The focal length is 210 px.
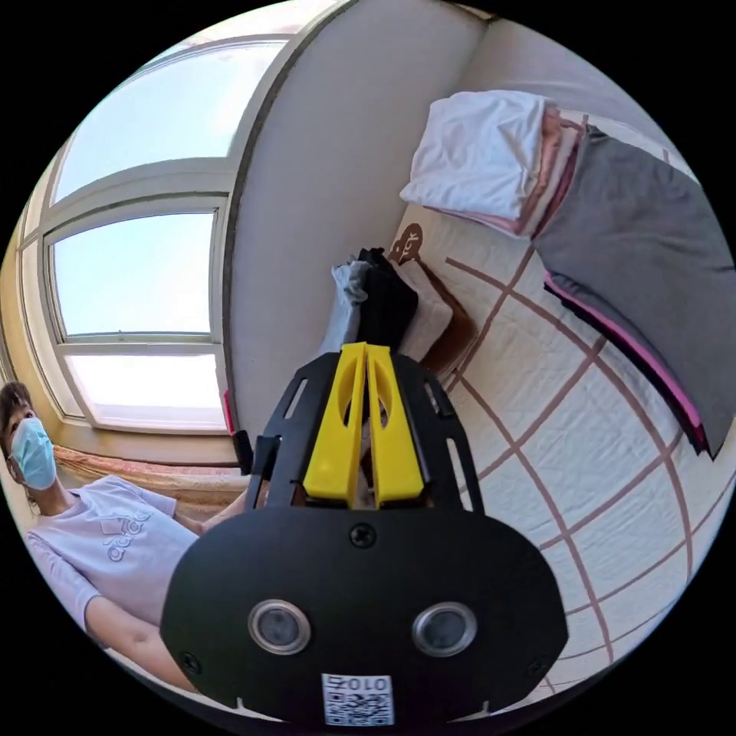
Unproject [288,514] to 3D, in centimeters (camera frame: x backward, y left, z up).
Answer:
(-4.8, 2.1, -3.6)

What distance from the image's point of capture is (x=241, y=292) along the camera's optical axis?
0.47 metres

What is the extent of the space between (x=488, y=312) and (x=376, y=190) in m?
0.41

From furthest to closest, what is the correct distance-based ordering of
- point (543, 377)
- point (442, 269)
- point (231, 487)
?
point (231, 487) > point (442, 269) > point (543, 377)

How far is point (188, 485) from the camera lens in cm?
70.3

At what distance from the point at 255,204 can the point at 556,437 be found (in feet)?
2.22

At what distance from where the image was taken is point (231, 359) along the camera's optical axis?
0.58 meters

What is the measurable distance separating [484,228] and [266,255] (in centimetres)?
46.6

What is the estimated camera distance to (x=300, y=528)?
0.04 metres

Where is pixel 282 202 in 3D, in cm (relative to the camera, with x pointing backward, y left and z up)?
(-36.1, 19.3, 38.7)

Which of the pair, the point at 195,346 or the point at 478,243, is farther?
the point at 195,346

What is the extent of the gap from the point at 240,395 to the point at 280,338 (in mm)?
278

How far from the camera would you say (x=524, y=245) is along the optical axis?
0.706 ft

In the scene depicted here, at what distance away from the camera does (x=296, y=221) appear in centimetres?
40.3

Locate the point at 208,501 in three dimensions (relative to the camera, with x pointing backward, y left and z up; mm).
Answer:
(-765, 788, -606)

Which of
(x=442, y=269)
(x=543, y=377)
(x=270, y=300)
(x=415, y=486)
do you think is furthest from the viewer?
(x=270, y=300)

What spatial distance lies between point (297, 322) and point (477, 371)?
0.49 metres

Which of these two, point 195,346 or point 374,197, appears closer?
point 374,197

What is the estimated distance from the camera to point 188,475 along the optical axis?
0.73 m

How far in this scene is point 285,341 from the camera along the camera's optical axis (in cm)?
61.7

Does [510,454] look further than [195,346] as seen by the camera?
No

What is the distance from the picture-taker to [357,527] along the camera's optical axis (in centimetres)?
4.7

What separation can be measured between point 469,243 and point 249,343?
0.60 m
